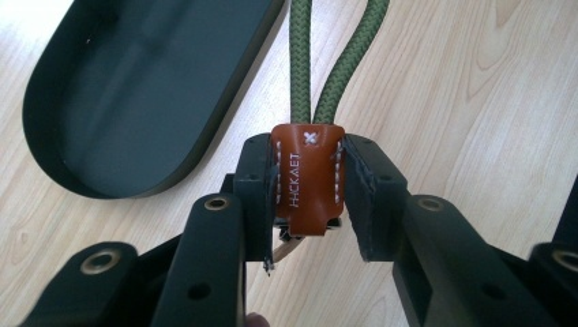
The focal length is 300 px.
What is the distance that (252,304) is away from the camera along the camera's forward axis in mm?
242

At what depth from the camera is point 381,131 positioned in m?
0.25

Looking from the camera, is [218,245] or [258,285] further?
[258,285]

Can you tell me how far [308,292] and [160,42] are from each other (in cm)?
25.8

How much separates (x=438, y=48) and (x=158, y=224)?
286 millimetres

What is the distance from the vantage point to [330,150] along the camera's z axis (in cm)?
9.6

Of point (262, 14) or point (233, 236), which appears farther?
point (262, 14)

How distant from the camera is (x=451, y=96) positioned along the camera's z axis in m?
0.25

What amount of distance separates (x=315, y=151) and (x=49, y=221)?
280 mm

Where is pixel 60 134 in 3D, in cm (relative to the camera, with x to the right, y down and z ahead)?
(-20.8, -2.7, 26.7)

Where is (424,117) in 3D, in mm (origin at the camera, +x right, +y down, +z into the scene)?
(115, -39, 250)

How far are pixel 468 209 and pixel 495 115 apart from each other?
83mm

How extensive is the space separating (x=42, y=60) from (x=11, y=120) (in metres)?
0.08

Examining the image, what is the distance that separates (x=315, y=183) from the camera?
9.4cm

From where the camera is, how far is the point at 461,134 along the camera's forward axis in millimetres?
247

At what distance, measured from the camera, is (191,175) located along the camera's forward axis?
25.7cm

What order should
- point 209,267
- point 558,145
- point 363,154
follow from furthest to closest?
point 558,145 → point 363,154 → point 209,267

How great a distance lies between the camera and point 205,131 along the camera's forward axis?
23.8cm

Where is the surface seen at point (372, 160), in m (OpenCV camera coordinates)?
(0.025, -0.001, 0.088)

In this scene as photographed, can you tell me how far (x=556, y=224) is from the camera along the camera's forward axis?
0.23 m

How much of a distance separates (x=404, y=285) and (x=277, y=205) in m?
0.04

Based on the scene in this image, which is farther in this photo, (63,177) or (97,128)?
(97,128)

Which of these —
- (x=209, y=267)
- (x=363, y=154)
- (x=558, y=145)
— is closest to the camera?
(x=209, y=267)
